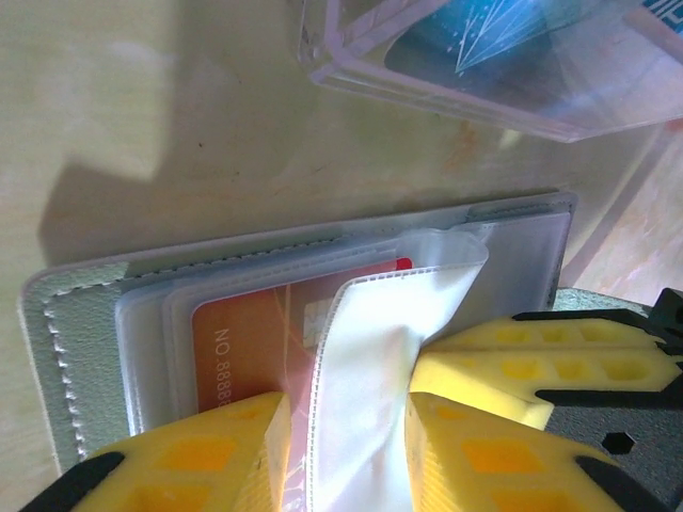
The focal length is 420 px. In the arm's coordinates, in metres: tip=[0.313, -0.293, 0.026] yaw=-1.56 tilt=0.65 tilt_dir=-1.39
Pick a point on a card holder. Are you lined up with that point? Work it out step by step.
Card holder: pixel (69, 301)
Spot straight below the gripper: (330, 371)
Gap right in the image ~ -0.047 m
Gap up in the image ~ 0.032 m
Image right, in the arm's axes = (cos(yaw), sin(yaw)) = (cos(-1.56), sin(-1.56)) = (0.011, -1.000)
Image up, in the arm's axes = (-sin(yaw), cos(yaw)) = (1.000, 0.011)
Move = gap right * image right + gap up * image up = -0.047 * (0.011, -1.000) + 0.032 * (1.000, 0.011) = (0.031, 0.047) m
New position = tip + move = (0.313, -0.293) + (0.031, 0.047) = (0.344, -0.246) m
Distance to move = sqrt(0.031**2 + 0.047**2) = 0.056 m
Lined up (within 0.02 m)? 0.056 >= 0.02, so no
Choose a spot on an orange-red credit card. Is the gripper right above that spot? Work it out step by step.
Orange-red credit card: pixel (254, 340)
Spot straight below the gripper: (330, 371)
Gap right in the image ~ -0.018 m
Gap up in the image ~ 0.015 m
Image right, in the arm's axes = (cos(yaw), sin(yaw)) = (cos(-1.56), sin(-1.56)) = (0.011, -1.000)
Image up, in the arm's axes = (-sin(yaw), cos(yaw)) = (1.000, 0.011)
Move = gap right * image right + gap up * image up = -0.018 * (0.011, -1.000) + 0.015 * (1.000, 0.011) = (0.015, 0.018) m
New position = tip + move = (0.313, -0.293) + (0.015, 0.018) = (0.328, -0.275) m
Distance to move = sqrt(0.015**2 + 0.018**2) = 0.023 m
Lined up (within 0.02 m)? 0.023 >= 0.02, so no
